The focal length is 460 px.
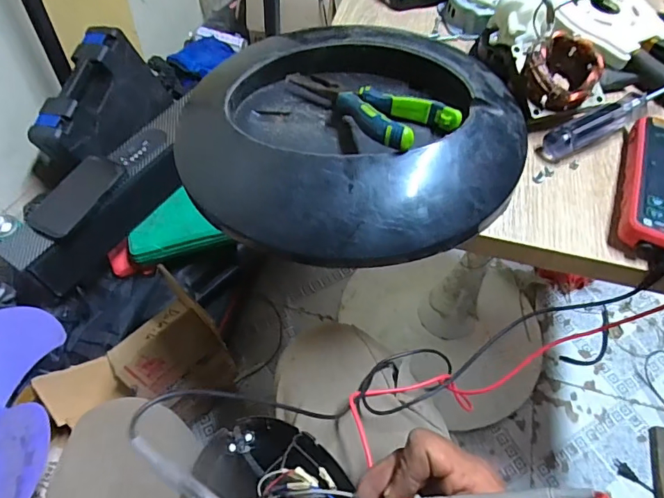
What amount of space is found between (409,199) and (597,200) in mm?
172

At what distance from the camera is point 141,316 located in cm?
89.2

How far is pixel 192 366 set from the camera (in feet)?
2.609

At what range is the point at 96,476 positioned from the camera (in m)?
0.393

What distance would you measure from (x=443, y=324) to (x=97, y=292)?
2.366 feet

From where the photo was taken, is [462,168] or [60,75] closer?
[462,168]

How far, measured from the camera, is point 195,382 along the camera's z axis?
0.806 meters

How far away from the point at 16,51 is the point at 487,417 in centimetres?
123.7

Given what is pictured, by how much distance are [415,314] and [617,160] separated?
701mm

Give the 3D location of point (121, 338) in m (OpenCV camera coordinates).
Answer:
(-0.385, 0.163, 0.842)

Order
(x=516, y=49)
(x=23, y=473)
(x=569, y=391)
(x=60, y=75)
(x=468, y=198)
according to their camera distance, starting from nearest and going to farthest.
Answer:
(x=468, y=198) → (x=516, y=49) → (x=23, y=473) → (x=60, y=75) → (x=569, y=391)

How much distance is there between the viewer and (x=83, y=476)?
15.73 inches

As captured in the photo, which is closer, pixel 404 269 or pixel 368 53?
pixel 368 53

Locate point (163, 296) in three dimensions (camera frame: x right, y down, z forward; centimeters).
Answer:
(-33.8, 9.6, 92.7)

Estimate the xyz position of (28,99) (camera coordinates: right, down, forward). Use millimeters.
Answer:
(-643, -316, 972)

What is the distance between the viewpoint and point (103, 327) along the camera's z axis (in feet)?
2.850

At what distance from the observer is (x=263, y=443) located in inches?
16.28

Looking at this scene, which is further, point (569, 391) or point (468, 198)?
point (569, 391)

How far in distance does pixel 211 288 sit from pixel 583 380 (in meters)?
0.876

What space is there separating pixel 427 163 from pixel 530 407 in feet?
2.876

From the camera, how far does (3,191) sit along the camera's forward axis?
981 mm

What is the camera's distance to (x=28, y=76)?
961 millimetres

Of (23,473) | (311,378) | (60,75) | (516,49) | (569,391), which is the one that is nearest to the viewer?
(516,49)
